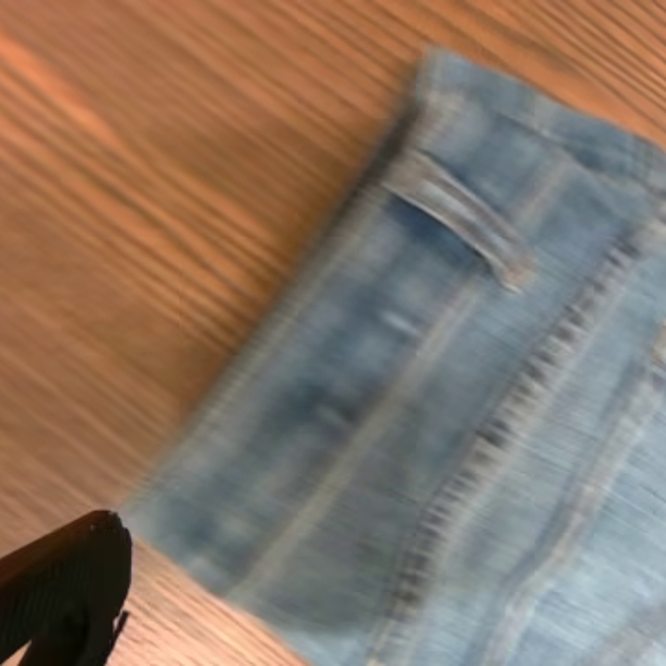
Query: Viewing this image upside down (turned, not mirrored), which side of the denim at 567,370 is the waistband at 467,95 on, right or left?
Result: Right.
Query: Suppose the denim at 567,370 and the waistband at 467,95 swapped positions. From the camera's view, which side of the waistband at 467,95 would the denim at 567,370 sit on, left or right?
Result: Left.
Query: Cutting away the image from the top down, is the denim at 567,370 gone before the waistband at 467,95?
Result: No.
